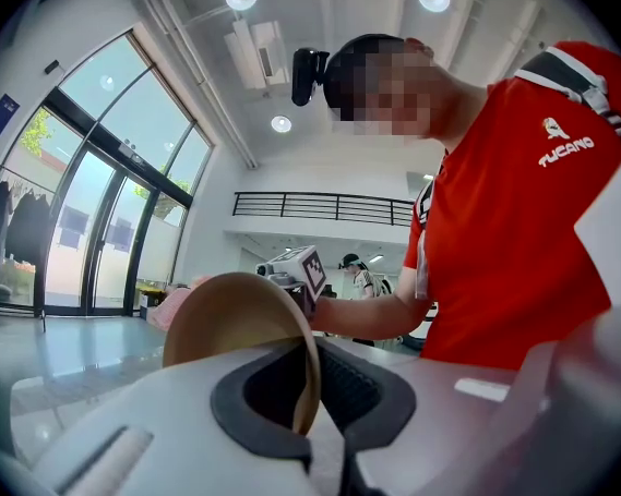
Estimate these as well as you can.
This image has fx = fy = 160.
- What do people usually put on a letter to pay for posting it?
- A postage stamp
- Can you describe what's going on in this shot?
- A gripper's dark jaws hold a tan bowl-like item while someone wearing head-mounted gear works alongside in a bright, high-ceilinged room.
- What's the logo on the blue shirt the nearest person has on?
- The shirt is red; it reads TUCANO.
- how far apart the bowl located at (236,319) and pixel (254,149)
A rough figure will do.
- 6.3 metres
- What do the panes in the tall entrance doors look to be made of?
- Glass
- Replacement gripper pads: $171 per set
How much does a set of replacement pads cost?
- A set costs $171.
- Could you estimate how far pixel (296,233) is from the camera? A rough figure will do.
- 4.3 metres
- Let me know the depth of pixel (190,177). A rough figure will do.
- 3.3 metres
